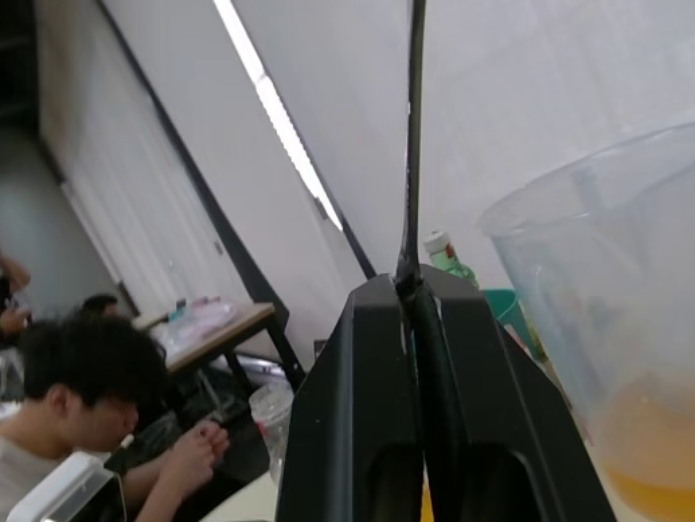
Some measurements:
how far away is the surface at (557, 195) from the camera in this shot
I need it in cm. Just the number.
51.1

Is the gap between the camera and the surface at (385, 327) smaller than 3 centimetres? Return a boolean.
False

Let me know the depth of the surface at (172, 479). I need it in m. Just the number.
1.023

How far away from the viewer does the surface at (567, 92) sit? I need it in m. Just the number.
0.817

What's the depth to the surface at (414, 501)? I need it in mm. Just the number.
63

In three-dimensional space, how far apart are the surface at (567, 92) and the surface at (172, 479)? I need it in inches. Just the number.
38.9

